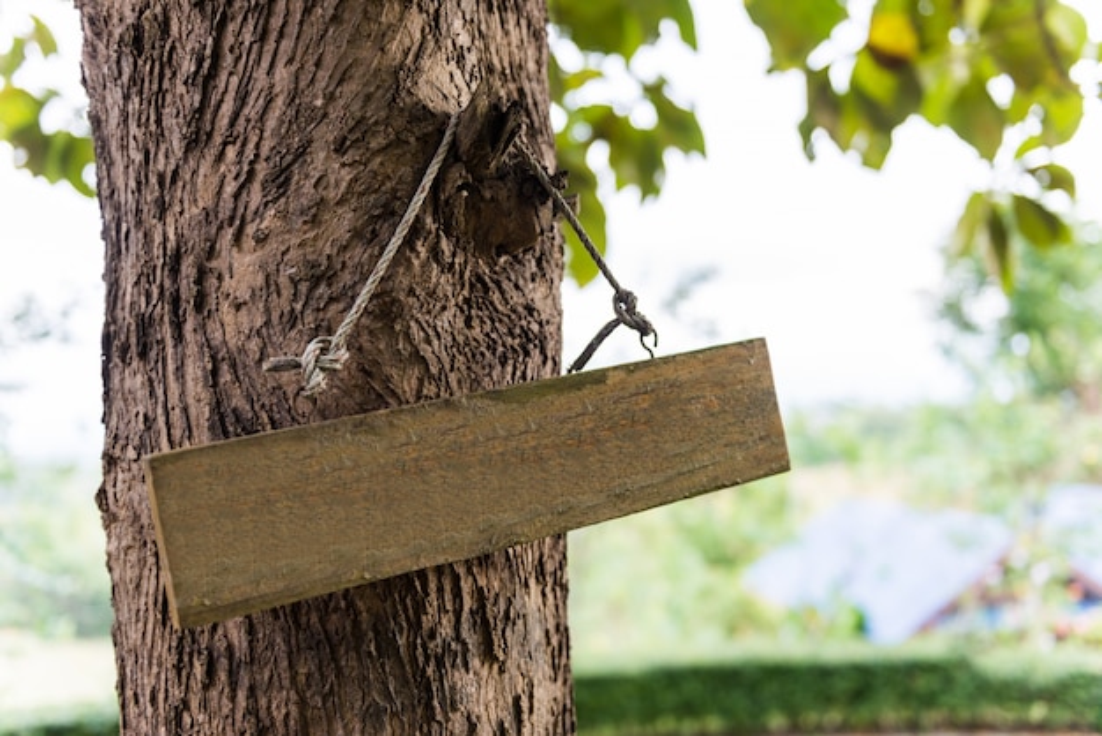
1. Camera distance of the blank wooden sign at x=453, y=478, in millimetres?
989 millimetres
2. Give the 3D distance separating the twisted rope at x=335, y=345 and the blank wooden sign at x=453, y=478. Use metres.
0.114 metres
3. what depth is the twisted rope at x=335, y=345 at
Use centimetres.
95.7 centimetres
